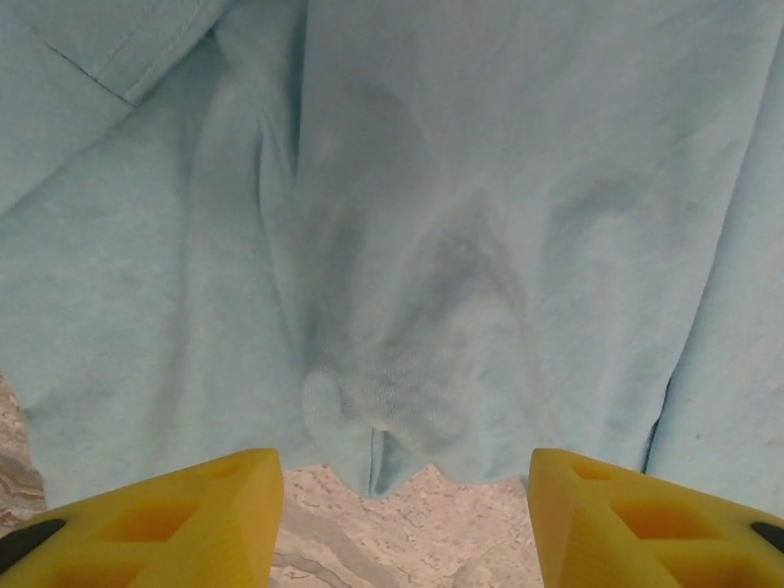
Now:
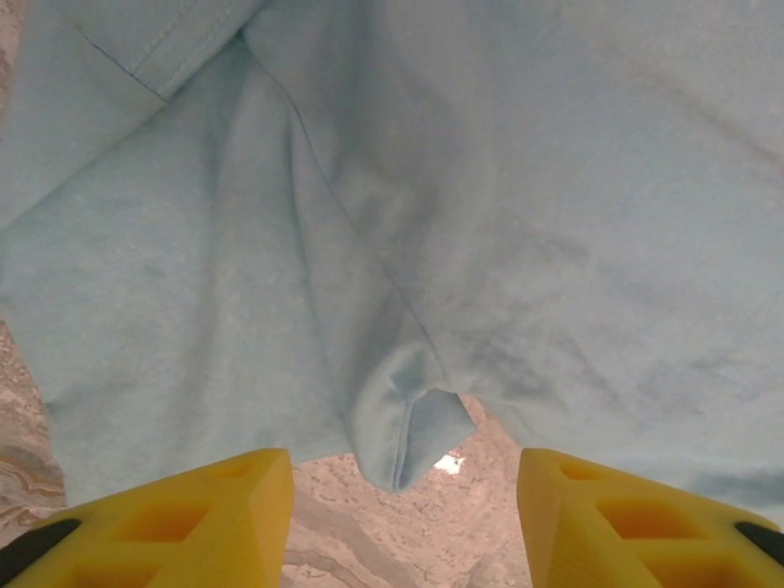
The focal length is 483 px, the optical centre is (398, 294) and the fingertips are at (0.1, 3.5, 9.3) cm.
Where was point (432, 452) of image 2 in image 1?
[412, 462]
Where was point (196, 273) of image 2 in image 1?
[173, 283]
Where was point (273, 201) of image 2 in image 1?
[246, 209]
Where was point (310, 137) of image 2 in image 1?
[277, 145]
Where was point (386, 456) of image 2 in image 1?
[361, 465]
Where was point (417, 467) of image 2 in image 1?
[396, 476]
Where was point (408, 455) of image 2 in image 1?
[386, 464]
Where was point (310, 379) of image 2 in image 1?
[289, 388]
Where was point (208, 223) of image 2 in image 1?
[183, 231]
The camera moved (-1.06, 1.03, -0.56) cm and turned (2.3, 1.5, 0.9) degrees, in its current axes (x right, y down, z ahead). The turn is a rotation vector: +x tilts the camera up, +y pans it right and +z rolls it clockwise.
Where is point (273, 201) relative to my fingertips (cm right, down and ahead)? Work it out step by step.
In image 1: (246, 209)
Lens distortion: small
Without the rotation = (246, 209) rotated by (-2.3, -1.5, -0.9) degrees = (232, 231)
Shift in x = 232 - 273 = -41 px
Pixels from centre = 232 - 398 = -166 px
Depth = (focal length × move right - pixels from centre × move ahead) / shift = (483 × (-1.06) - (-166) × (-0.56)) / (-41) = (-511.98 - 92.96) / (-41) = -604.94 / (-41) = 14.8 cm
Right of the camera = (x - centre x) × depth / focal length = (273 - 398) × 14.8 / 483 = -3.8 cm
Down from the camera = (y - centre y) × depth / focal length = (201 - 294) × 14.8 / 483 = -2.8 cm
From the fingertips = (right, down, depth) - fingertips = (-3.8, -2.8, 14.8) - (0.1, 3.5, 9.3) = (-3.9, -6.3, 5.5) cm
If I closed now, would that point be between the fingertips? no
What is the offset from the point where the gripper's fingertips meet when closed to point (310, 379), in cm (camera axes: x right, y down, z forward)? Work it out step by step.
In image 1: (289, 388)
Lens distortion: small
Without the rotation = (289, 388) rotated by (-2.3, -1.5, -0.9) degrees = (276, 411)
Shift in x = 276 - 310 = -34 px
Pixels from centre = 276 - 398 = -122 px
Depth = (focal length × move right - pixels from centre × move ahead) / shift = (483 × (-1.06) - (-122) × (-0.56)) / (-34) = (-511.98 - 68.32) / (-34) = -580.3 / (-34) = 17.1 cm
Right of the camera = (x - centre x) × depth / focal length = (310 - 398) × 17.1 / 483 = -3.1 cm
Down from the camera = (y - centre y) × depth / focal length = (379 - 294) × 17.1 / 483 = 3.0 cm
From the fingertips = (right, down, depth) - fingertips = (-3.1, 3.0, 17.1) - (0.1, 3.5, 9.3) = (-3.2, -0.5, 7.8) cm
If I closed now, would that point be between the fingertips? no
